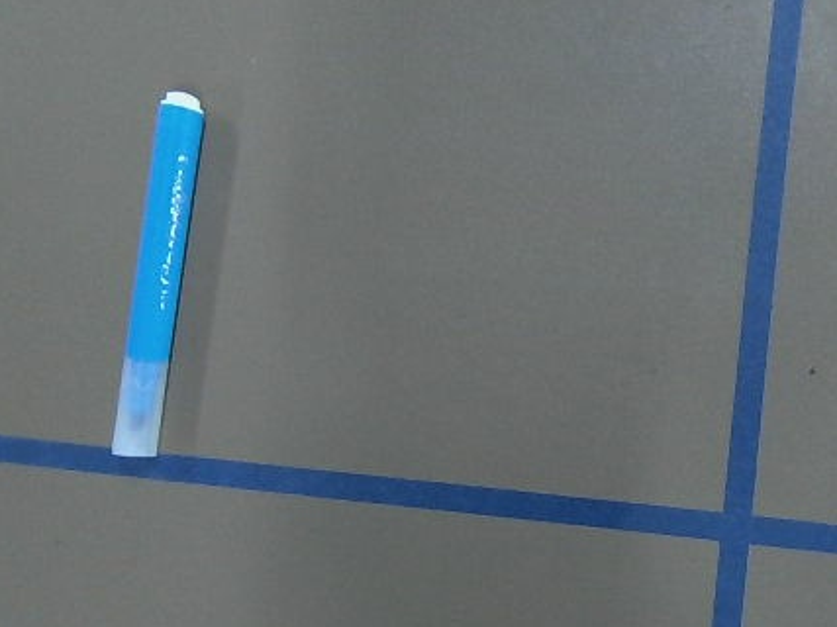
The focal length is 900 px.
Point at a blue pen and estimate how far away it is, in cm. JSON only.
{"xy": [181, 122], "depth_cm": 32.7}
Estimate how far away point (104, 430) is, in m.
0.338
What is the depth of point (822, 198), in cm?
31.8
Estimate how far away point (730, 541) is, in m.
0.317
